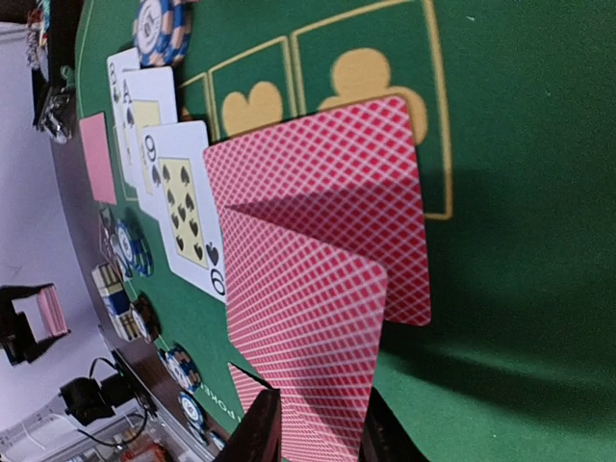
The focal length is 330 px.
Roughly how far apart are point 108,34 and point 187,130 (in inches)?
5.53

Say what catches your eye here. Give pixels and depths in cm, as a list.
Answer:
- green felt mat (521, 212): 6.2 cm
- red-backed card (308, 326): 9.6 cm

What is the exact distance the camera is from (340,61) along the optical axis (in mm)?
79

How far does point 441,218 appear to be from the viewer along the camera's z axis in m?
0.075

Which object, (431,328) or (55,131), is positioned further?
(55,131)

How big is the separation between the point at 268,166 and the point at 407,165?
0.048 m

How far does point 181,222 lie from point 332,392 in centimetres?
11.3

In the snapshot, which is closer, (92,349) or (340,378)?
(340,378)

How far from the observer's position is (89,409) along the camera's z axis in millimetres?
433

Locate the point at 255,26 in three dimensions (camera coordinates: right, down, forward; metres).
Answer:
(-0.019, -0.067, 0.092)

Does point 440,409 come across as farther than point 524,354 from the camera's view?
Yes

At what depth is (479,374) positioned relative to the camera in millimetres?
79

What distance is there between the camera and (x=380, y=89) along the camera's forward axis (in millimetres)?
75

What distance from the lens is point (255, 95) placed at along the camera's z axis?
0.334ft

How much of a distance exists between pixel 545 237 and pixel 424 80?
0.045 metres

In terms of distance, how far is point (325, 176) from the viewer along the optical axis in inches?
3.66

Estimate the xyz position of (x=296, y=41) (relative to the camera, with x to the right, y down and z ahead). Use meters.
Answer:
(-0.005, -0.055, 0.085)

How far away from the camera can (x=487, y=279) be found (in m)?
0.071
